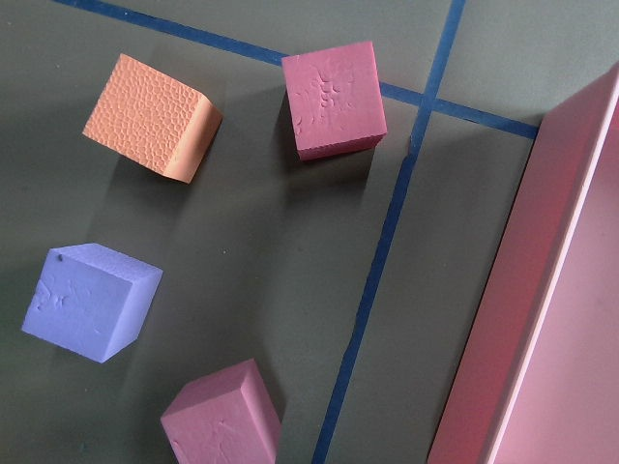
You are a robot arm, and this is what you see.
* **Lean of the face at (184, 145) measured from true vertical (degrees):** 2
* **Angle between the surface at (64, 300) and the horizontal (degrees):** 1
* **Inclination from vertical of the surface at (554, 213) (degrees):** 5
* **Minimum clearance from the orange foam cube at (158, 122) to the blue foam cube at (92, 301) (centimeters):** 6.8
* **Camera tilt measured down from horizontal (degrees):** 87
